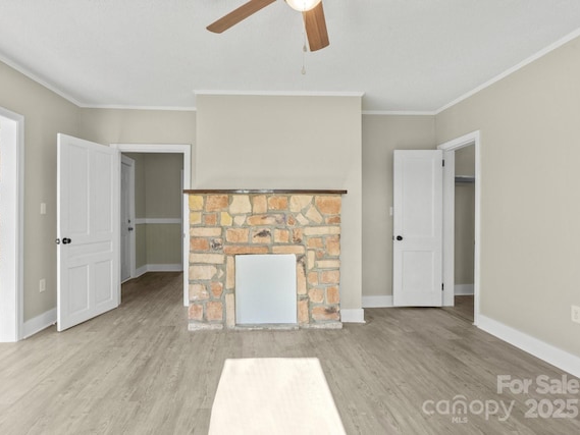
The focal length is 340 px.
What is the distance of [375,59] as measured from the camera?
119 inches

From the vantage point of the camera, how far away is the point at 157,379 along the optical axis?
2438 mm

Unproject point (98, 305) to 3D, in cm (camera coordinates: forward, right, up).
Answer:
(387, -224, -102)

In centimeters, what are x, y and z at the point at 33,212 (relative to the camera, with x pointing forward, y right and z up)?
(334, -261, 5)

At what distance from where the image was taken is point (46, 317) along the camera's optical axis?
351 cm

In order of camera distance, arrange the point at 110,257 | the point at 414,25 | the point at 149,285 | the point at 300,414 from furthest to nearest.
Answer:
the point at 149,285
the point at 110,257
the point at 414,25
the point at 300,414

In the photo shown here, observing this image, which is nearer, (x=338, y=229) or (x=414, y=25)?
(x=414, y=25)

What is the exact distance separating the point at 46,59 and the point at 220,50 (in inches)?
63.0

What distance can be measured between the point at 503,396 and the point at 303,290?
1.85m

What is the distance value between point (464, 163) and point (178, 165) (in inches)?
198

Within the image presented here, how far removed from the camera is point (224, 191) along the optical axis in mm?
3477

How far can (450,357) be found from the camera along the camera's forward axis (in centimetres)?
295

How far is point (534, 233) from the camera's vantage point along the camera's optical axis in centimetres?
302

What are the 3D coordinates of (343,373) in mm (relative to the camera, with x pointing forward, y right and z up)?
(2599, 399, -1186)

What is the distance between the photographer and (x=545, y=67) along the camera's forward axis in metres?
2.91

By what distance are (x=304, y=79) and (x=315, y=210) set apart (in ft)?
4.40

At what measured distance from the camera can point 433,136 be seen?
461 cm

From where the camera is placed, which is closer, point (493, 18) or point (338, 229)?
point (493, 18)

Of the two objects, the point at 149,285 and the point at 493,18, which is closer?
the point at 493,18

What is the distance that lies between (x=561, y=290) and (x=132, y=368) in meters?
3.43

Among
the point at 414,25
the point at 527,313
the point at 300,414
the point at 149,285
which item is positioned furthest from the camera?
the point at 149,285

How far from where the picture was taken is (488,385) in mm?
2467

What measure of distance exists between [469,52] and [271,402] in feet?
10.3
